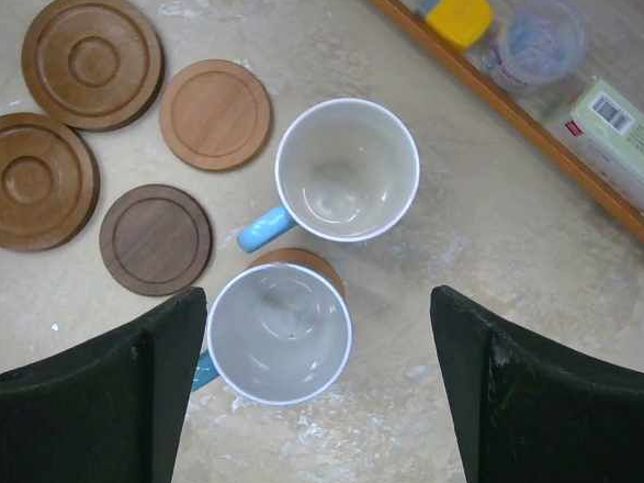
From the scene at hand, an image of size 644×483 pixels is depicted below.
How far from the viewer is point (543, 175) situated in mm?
361

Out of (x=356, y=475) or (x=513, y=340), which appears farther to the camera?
(x=356, y=475)

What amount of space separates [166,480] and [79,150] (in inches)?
11.98

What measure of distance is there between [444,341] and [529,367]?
0.054 meters

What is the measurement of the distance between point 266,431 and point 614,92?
0.368 meters

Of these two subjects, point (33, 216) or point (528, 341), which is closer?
point (528, 341)

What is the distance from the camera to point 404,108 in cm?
35.8

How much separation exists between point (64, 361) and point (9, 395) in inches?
1.14

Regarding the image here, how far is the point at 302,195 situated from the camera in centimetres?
33.5

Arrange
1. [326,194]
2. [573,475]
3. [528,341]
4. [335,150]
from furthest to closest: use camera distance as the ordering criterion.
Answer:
[326,194] → [335,150] → [528,341] → [573,475]

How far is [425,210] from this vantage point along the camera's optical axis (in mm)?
358

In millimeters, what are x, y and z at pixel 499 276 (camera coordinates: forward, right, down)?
(359, 148, 29)

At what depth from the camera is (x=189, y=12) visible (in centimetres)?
35.4

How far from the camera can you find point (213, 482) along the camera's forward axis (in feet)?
1.143

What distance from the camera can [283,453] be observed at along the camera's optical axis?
0.351 metres

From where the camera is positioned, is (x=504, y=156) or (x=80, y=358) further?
(x=504, y=156)

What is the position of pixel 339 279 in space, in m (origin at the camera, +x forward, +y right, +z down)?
(0.353, 0.014, 0.031)

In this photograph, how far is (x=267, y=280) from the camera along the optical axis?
0.309 m

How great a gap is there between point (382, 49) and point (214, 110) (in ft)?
0.483

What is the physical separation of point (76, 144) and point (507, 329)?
0.351 meters

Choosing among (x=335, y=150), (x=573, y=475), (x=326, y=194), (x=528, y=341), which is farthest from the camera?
(x=326, y=194)

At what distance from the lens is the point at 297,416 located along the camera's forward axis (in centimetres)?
35.1

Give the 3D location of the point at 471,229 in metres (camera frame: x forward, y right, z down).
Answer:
(0.359, 0.124, -0.009)
